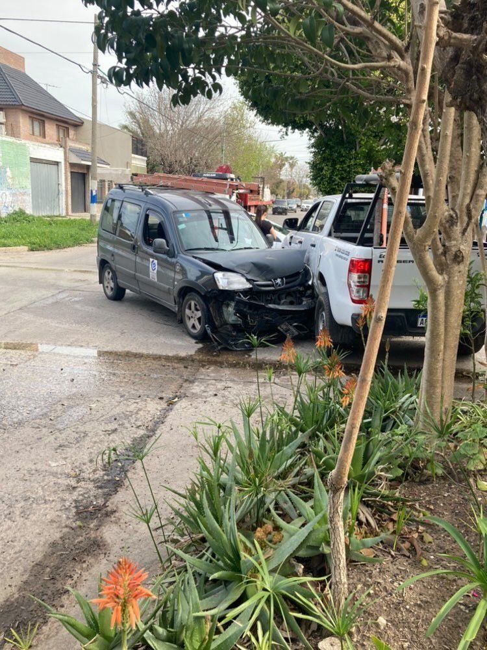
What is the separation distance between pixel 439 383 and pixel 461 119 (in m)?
2.20

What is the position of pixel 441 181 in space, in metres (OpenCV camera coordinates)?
(1.00, -0.72, 2.96)

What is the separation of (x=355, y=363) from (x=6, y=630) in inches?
198

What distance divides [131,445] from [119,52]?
9.60ft

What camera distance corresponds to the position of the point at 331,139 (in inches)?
650

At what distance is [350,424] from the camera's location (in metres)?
2.12

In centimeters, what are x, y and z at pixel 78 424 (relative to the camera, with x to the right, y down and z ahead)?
(-142, 86, 507)

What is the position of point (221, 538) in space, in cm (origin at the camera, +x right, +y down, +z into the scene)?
(-9, 87, 239)

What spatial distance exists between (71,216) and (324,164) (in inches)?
859

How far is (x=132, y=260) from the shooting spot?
30.3ft

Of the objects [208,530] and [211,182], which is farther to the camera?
[211,182]

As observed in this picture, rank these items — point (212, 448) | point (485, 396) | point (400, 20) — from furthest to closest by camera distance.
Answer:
1. point (400, 20)
2. point (485, 396)
3. point (212, 448)

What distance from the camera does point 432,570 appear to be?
2494 millimetres

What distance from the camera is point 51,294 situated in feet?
35.4

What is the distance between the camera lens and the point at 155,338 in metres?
7.95

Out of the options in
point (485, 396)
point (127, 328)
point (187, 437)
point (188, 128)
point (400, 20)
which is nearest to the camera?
point (485, 396)

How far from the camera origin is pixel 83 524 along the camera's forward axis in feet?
11.7

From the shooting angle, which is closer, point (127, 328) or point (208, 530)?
point (208, 530)

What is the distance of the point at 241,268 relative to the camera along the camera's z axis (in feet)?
24.3

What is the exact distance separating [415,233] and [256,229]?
19.7 ft

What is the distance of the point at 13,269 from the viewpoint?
13969 millimetres

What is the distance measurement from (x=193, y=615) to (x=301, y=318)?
18.8 feet

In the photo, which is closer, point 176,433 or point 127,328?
point 176,433
